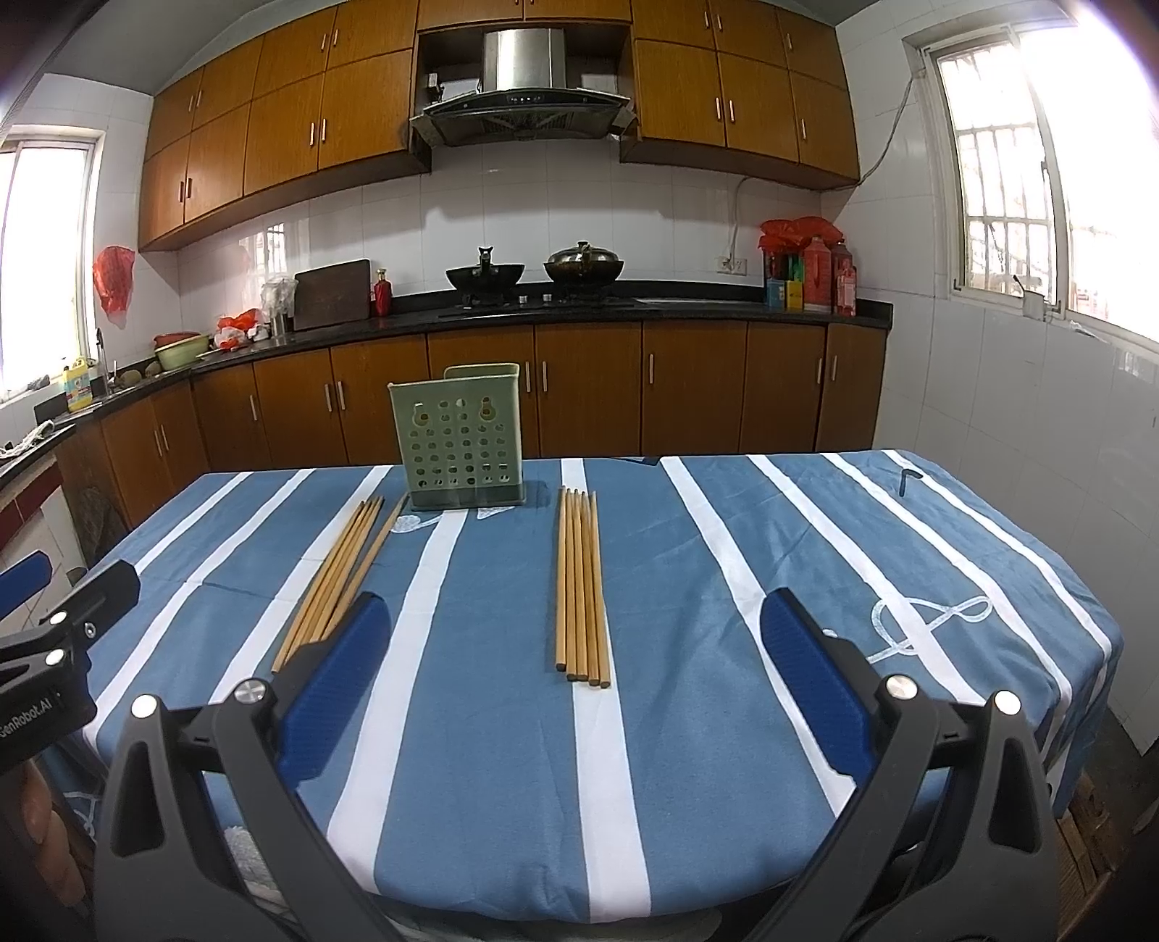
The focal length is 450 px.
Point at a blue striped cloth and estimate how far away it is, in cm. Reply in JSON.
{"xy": [484, 783], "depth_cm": 18.7}
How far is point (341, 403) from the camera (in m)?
1.460
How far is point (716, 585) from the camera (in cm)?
33.6
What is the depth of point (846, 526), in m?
0.409
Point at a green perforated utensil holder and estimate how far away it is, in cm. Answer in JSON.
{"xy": [461, 446], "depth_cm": 44.0}
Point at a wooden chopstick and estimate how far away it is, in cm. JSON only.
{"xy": [593, 535], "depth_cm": 40.6}
